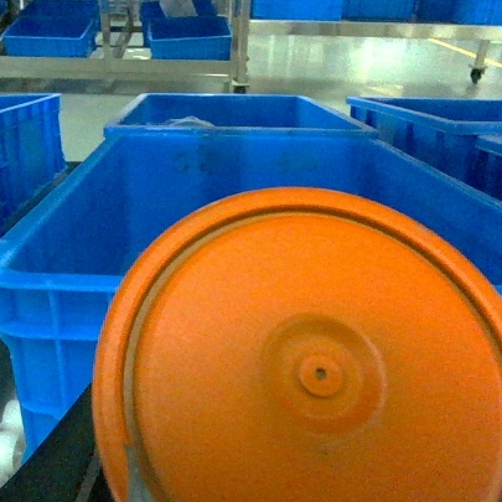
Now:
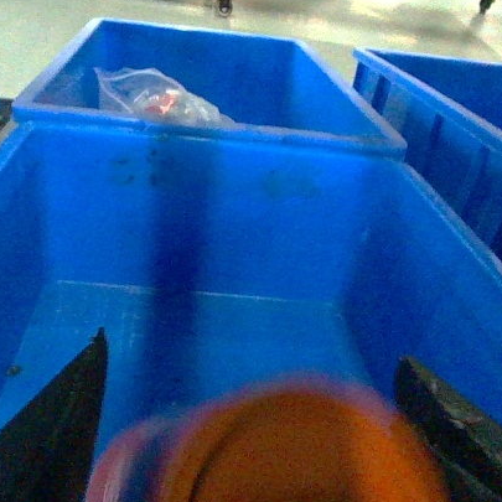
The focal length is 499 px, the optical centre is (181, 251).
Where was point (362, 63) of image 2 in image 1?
[354, 106]
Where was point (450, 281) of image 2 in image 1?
[405, 188]
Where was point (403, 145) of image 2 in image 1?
[375, 130]
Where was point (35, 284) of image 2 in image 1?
[123, 245]
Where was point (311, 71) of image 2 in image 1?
[312, 111]
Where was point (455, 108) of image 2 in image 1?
[418, 114]
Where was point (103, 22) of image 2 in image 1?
[148, 96]
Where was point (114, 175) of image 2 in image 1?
[175, 165]
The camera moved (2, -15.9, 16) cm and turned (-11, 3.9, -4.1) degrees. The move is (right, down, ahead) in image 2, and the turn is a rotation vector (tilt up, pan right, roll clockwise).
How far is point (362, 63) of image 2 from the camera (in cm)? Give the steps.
Same point in image 1: (354, 106)
Lens distortion: small
With the camera's turn undone = (354, 106) rotated by (11, -3.9, 4.1) degrees = (342, 12)
Shift in y = 12 - 63 = -51 px
Pixels from centre = 12 - 251 = -239 px
Depth = (focal length · move down - pixels from centre · move ahead) / shift = (499 · (-15.9) - (-239) · 16) / (-51) = (-7934.1 - (-3824)) / (-51) = -4110.1 / (-51) = 80.6 cm
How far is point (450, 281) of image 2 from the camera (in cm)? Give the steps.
Same point in image 1: (405, 188)
Lens distortion: small
With the camera's turn undone = (405, 188) rotated by (11, -3.9, 4.1) degrees = (381, 106)
Shift in y = 106 - 281 = -175 px
Pixels from centre = 106 - 251 = -145 px
Depth = (focal length · move down - pixels from centre · move ahead) / shift = (499 · (-15.9) - (-145) · 16) / (-175) = (-7934.1 - (-2320)) / (-175) = -5614.1 / (-175) = 32.1 cm
